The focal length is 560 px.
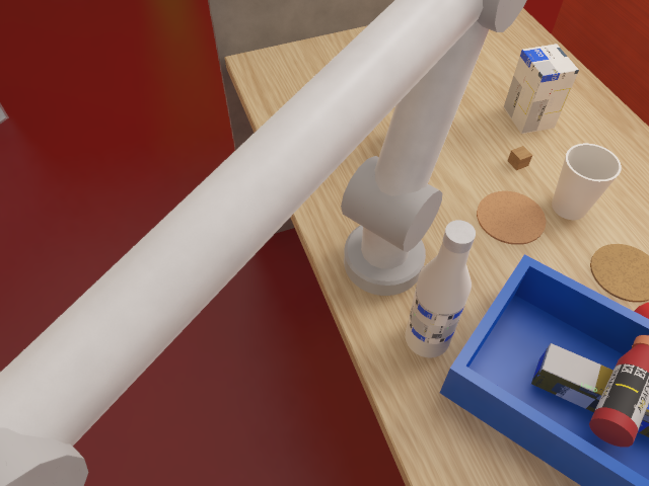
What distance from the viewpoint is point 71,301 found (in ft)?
4.881

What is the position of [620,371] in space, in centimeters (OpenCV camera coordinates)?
(33.2, 14.4, 62.7)

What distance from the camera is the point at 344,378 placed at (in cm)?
135.5

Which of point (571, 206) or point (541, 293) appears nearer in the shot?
point (541, 293)

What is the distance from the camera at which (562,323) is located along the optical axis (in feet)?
2.477

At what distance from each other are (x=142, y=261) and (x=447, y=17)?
0.335 meters

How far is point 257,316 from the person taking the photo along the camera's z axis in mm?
1458

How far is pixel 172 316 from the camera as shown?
381mm

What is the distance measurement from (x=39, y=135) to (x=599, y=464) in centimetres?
189.2

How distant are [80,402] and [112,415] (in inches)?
41.54

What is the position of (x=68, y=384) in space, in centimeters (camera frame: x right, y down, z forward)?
(-15.9, 8.8, 34.7)

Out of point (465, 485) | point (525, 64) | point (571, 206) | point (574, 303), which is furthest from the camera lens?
point (525, 64)

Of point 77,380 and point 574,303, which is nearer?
point 77,380

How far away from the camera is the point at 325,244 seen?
840mm

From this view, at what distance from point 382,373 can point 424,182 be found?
249mm

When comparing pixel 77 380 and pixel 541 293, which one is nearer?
pixel 77 380

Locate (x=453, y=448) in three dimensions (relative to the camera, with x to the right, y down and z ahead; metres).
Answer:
(0.153, 0.243, 0.660)

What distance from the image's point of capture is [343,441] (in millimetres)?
1264

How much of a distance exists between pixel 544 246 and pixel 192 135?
1343 millimetres

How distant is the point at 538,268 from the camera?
72.2 cm

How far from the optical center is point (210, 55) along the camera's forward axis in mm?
2137

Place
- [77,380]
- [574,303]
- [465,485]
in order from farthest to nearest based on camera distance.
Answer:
[574,303]
[465,485]
[77,380]

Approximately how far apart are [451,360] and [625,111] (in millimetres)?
620
